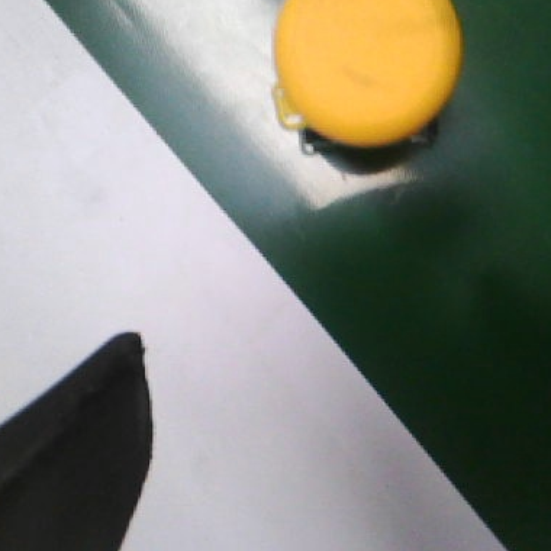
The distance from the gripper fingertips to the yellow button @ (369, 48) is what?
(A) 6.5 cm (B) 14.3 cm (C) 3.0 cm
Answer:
(A)
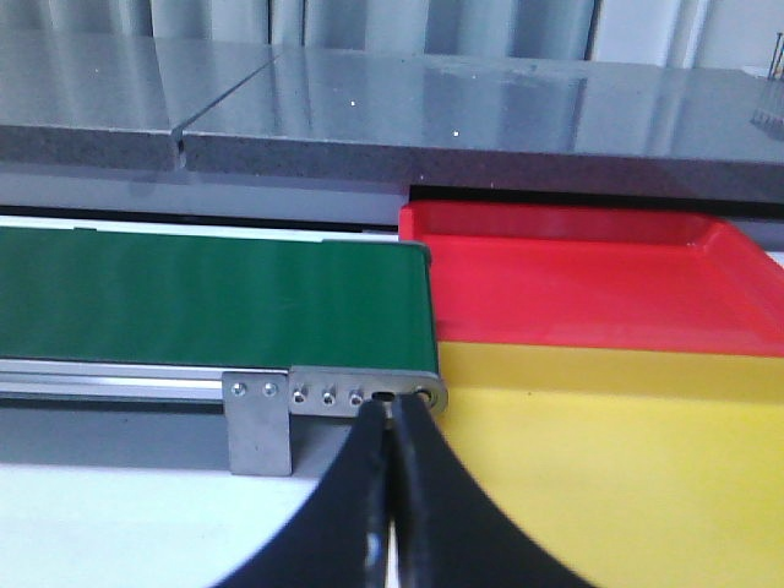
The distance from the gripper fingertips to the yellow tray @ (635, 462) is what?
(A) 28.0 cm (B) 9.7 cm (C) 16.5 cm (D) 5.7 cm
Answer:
(A)
